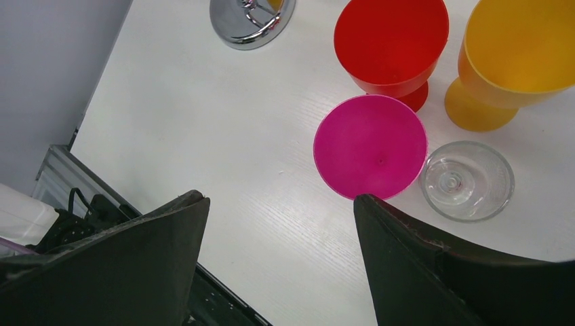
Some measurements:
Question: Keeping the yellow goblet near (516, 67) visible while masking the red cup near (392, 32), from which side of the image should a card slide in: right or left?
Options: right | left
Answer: left

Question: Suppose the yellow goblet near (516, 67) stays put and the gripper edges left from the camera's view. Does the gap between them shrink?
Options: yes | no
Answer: no

